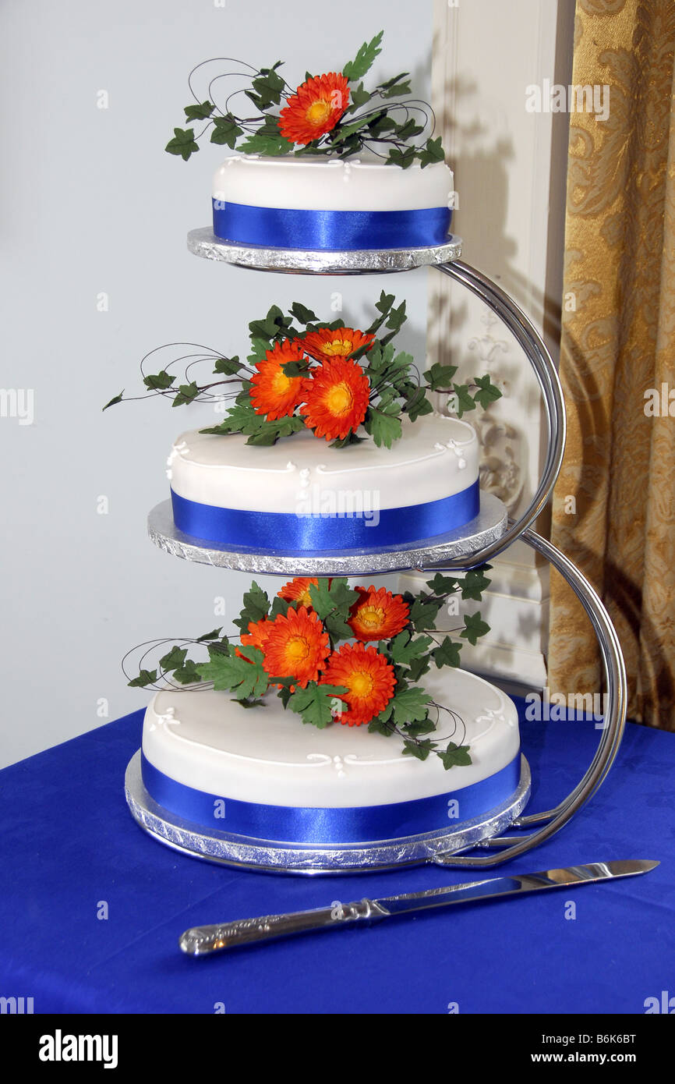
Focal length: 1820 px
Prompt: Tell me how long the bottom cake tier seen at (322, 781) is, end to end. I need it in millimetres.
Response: Roughly 294mm.

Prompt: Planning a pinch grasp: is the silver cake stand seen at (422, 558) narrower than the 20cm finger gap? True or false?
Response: False.

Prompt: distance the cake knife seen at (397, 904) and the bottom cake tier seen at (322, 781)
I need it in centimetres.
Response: Roughly 10.5cm.

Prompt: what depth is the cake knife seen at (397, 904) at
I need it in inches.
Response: Roughly 49.7in.

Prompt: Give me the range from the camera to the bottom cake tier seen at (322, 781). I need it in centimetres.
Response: Roughly 130.5cm.

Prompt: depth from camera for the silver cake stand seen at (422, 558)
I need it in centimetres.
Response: Roughly 129.4cm.

